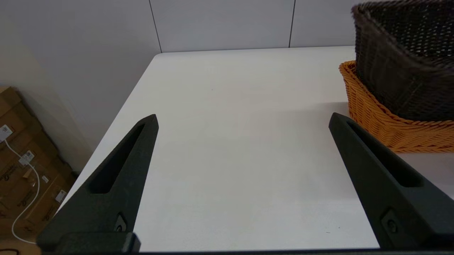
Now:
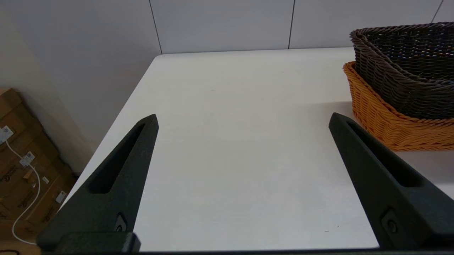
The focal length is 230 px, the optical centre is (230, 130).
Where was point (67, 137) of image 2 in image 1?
[67, 136]
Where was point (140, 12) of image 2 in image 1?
[140, 11]
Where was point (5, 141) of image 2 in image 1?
[4, 140]
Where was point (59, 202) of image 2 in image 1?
[58, 201]
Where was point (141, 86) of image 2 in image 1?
[141, 85]
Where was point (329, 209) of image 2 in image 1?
[330, 209]
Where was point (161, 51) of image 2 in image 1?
[160, 50]
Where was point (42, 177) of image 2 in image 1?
[42, 176]
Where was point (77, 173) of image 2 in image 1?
[77, 172]
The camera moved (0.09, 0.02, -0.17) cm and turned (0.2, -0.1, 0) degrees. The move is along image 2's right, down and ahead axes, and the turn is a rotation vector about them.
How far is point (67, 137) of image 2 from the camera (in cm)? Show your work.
Match in image 1: (67, 136)
Lens distortion: small
Corrected for the turn = (67, 136) rotated by (-0.2, 0.1, 0) degrees = (68, 137)
Parallax in x = 68 - 67 = 1 px, too small to triangulate
Depth ≈ 96.6 cm
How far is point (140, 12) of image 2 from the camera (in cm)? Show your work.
Match in image 1: (140, 11)
Lens distortion: small
Corrected for the turn = (140, 11) rotated by (-0.2, 0.1, 0) degrees = (141, 12)
Parallax in x = 141 - 140 = 1 px, too small to triangulate
Depth ≈ 63.2 cm
